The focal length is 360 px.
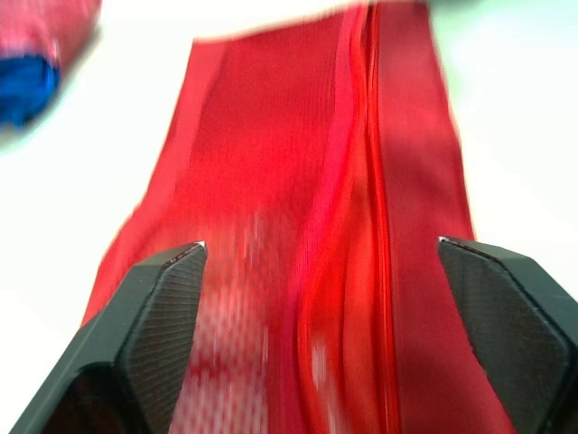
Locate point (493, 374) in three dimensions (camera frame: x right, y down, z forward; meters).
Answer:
(0.044, 0.034, 0.077)

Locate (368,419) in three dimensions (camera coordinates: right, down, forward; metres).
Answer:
(0.022, 0.056, 0.099)

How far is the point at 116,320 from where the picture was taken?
62mm

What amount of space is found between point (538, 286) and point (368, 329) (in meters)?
0.056

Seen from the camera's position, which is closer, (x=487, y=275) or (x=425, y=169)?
(x=487, y=275)

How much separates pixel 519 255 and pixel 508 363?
23 mm

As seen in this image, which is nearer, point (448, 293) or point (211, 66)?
point (448, 293)

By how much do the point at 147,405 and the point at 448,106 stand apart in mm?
176

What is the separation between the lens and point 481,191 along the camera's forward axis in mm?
141

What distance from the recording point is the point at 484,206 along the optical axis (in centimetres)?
13.7

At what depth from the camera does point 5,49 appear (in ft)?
1.032

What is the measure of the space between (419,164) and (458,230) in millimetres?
34

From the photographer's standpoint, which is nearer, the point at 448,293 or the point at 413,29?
the point at 448,293

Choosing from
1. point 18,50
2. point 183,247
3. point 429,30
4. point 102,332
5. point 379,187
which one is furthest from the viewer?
point 18,50

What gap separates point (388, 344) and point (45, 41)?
1.392ft

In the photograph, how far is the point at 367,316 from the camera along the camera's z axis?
0.378 ft

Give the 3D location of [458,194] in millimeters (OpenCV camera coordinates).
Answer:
(68, -10, 144)

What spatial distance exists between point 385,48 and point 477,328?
0.179 m

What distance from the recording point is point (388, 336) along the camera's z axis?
0.362 feet

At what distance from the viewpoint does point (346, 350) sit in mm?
110

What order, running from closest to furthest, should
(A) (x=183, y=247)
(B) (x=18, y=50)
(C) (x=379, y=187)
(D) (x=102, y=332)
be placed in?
(D) (x=102, y=332) < (A) (x=183, y=247) < (C) (x=379, y=187) < (B) (x=18, y=50)

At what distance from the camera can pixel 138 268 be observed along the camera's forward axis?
0.252 feet

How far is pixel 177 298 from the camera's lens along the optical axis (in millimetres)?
79
